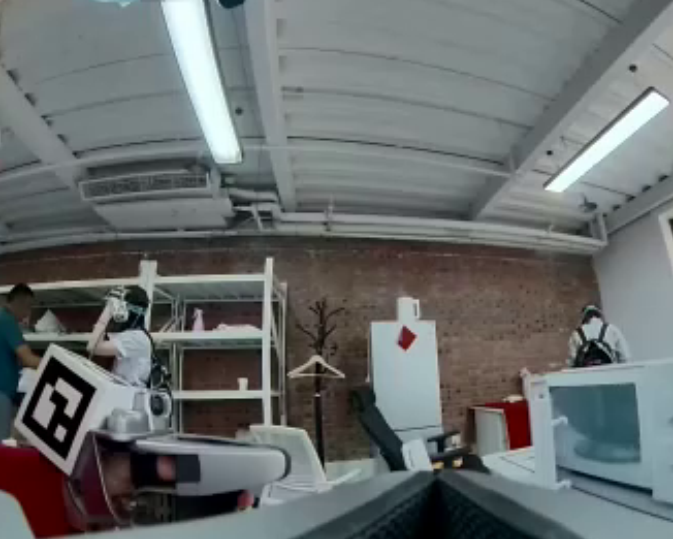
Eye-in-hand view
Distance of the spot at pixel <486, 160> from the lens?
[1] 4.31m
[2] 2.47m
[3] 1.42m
2
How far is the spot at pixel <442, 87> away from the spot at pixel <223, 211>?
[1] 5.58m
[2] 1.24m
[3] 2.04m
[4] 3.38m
3
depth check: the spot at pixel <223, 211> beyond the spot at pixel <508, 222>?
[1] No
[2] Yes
1
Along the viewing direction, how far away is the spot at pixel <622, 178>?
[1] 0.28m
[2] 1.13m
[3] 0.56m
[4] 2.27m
4
